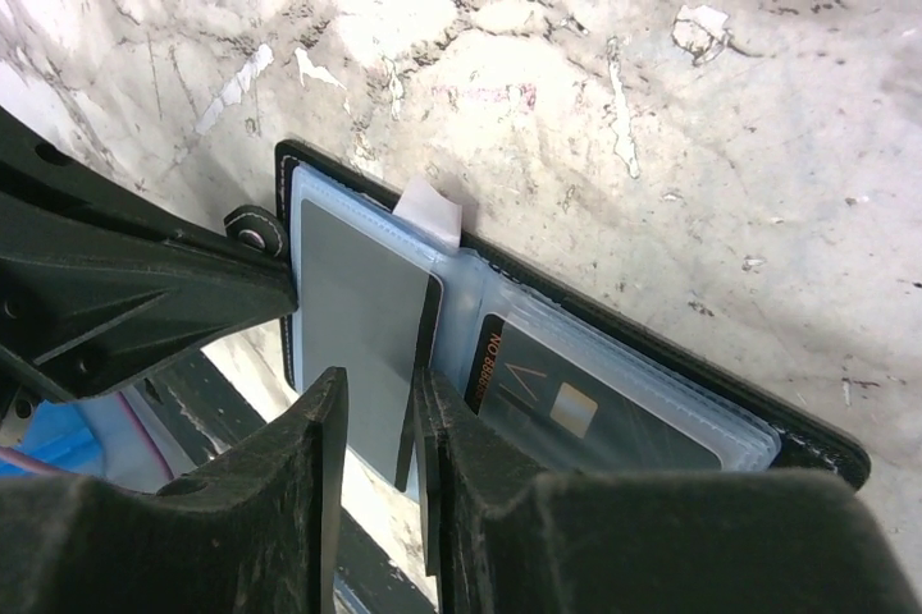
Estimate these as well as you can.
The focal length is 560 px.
1. If I'm looking into the lens and want the chip at (589, 409) moved next to the grey card at (354, 301), do I move it to my right or left?
right
2. If y coordinates were measured upward from the bottom edge of the photo, which of the grey card at (354, 301) or the chip at (589, 409) would have the smaller y?
the chip
3. If something is placed just left of the grey card at (354, 301) in the picture, is it on the side of the grey card at (354, 301) that faces the chip at (589, 409)?
no
